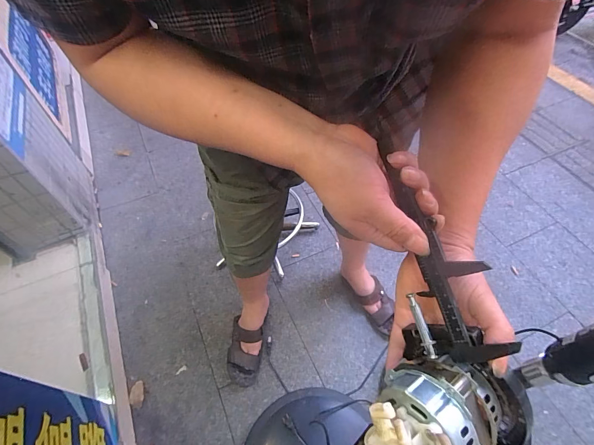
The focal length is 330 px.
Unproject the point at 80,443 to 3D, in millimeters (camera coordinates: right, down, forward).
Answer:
(-468, 479, 717)

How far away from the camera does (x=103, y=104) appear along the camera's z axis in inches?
85.28

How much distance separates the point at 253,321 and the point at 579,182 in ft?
5.451

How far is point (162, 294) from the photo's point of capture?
131.2 cm

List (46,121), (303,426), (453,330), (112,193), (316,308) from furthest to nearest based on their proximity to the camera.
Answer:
(112,193) > (46,121) > (316,308) > (303,426) > (453,330)

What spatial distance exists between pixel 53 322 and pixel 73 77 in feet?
5.832

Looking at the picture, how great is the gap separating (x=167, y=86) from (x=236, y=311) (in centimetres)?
99.9

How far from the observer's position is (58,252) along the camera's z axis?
1328 mm

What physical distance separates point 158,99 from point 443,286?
0.313 metres

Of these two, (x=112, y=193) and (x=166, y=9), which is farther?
(x=112, y=193)

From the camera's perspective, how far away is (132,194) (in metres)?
1.662

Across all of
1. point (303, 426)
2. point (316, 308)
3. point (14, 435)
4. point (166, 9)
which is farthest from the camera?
point (316, 308)

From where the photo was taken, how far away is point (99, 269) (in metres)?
1.323

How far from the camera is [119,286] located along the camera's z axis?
52.55 inches

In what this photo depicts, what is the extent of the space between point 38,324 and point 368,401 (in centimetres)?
115.1

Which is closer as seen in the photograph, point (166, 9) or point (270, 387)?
point (166, 9)

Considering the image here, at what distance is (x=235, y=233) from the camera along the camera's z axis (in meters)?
0.721

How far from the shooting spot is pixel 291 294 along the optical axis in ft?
4.192

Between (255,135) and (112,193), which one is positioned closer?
(255,135)

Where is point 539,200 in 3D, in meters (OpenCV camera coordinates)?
(1.126, -0.103, 1.536)

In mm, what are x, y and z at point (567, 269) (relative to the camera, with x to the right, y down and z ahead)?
(1068, 187, 1307)

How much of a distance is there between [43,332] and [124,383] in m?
0.336

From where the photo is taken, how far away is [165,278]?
135.9cm
